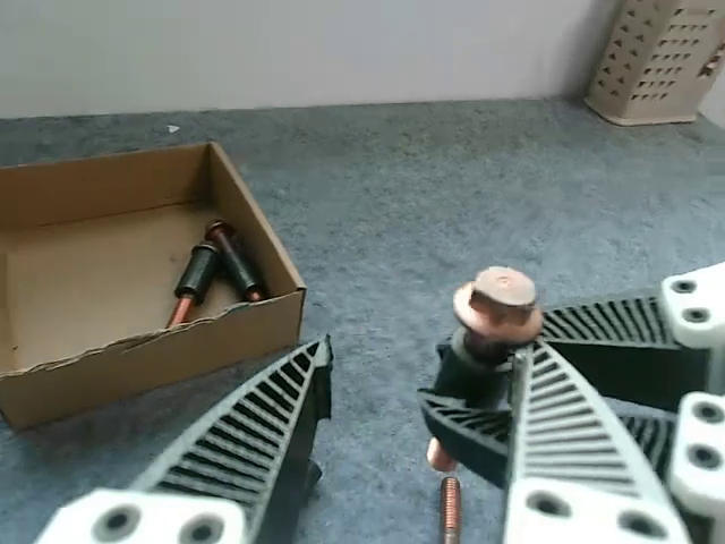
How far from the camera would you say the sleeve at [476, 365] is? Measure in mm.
121
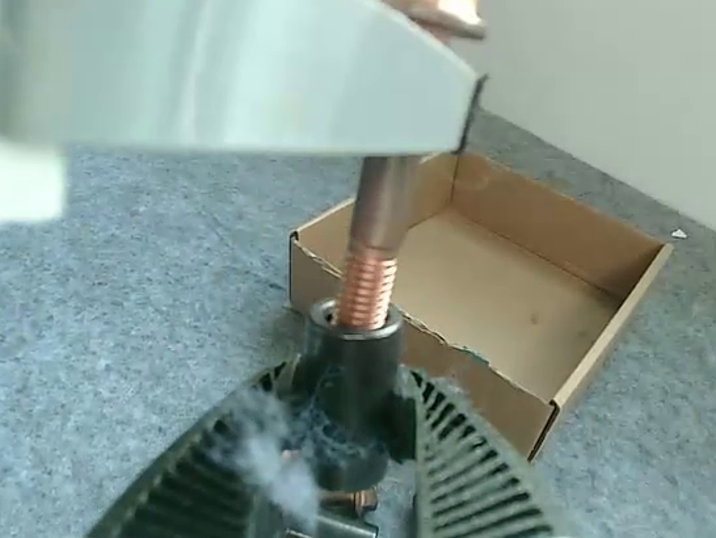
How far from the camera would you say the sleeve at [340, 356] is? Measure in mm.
98
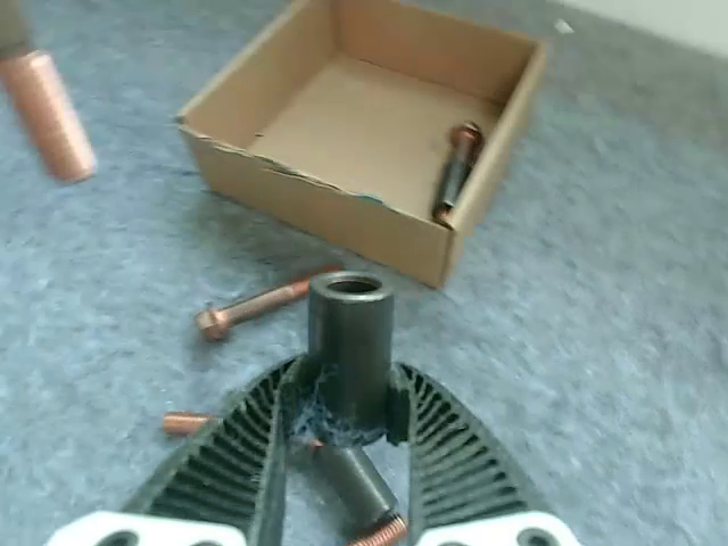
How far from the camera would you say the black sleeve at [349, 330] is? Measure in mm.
100
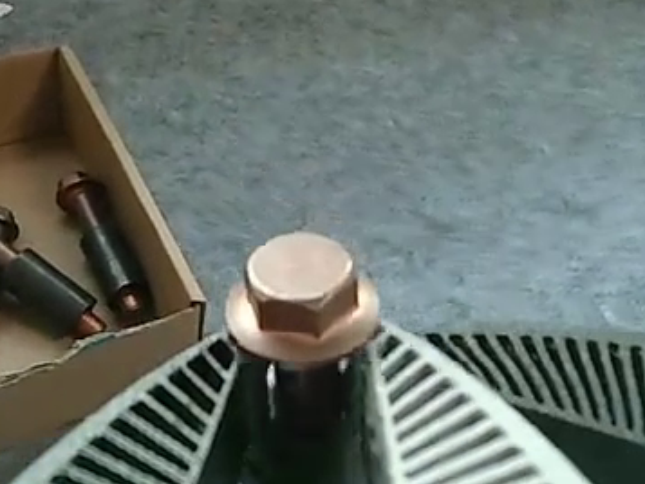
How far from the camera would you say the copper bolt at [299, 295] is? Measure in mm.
102
